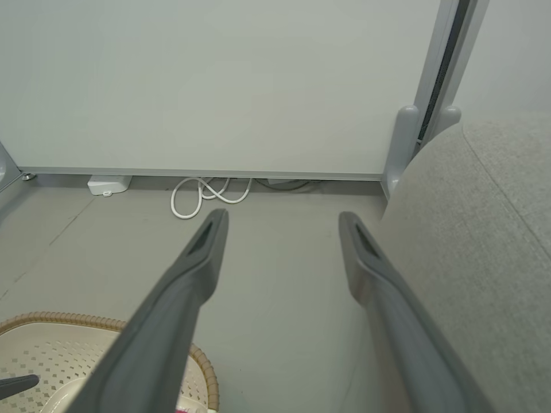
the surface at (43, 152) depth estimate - 27.1 inches
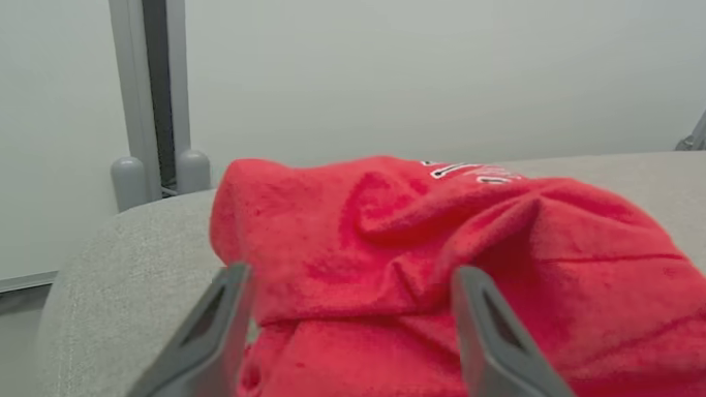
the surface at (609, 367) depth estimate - 4.8 inches
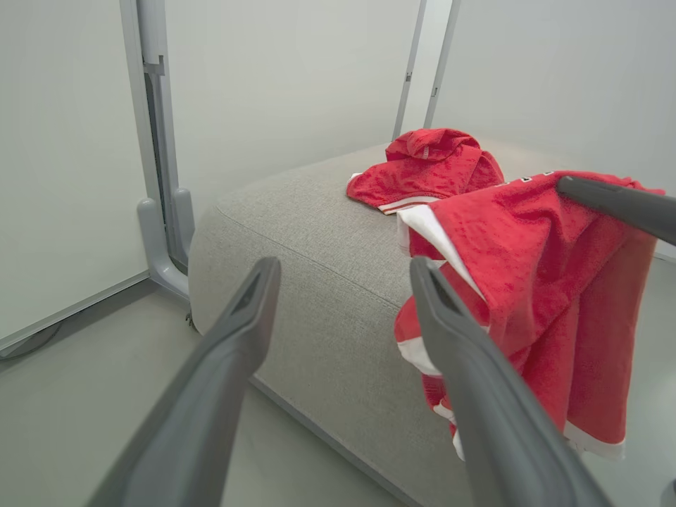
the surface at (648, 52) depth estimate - 37.2 inches
